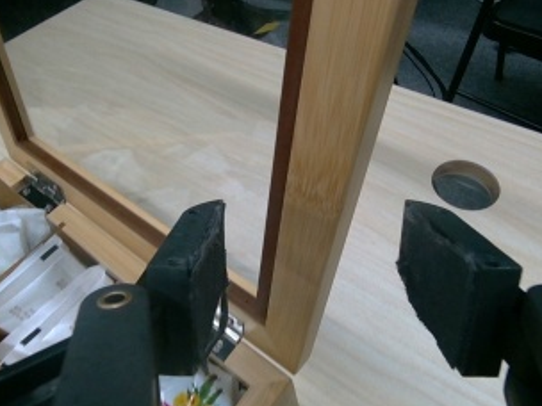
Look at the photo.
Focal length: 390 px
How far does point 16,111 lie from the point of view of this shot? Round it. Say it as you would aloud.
nine inches
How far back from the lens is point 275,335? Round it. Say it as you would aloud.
six inches
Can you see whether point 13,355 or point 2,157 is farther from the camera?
point 2,157
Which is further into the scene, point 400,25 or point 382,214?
point 382,214
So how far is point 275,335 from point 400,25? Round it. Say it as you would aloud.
five inches
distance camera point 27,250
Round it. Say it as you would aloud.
nine inches
